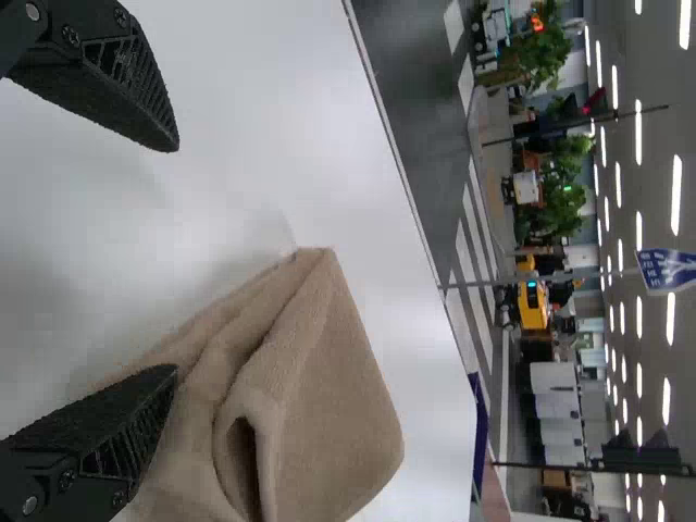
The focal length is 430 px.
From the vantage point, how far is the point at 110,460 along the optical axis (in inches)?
5.05

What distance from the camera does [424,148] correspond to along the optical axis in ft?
13.335

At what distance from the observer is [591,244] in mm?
11521

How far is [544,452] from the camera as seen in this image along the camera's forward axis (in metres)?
8.367

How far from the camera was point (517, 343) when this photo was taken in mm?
8641

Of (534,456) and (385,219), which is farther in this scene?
(534,456)

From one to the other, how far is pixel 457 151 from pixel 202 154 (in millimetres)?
5589

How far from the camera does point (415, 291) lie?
62.0 centimetres

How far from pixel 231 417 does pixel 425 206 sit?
12.434 ft

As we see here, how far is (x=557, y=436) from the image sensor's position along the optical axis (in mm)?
8174

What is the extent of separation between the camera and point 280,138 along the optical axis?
358mm

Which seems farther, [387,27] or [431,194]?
[431,194]

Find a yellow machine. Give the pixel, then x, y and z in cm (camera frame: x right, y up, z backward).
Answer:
[533, 306], at (305.7, -81.1, -699.3)

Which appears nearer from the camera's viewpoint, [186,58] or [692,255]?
[186,58]

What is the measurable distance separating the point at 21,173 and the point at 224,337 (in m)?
0.118

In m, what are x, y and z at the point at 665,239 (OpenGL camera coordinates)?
(5.024, 0.270, -6.686)

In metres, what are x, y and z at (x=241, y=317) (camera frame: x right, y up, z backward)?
(-0.060, -0.035, -0.245)

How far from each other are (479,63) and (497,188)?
8.547 feet
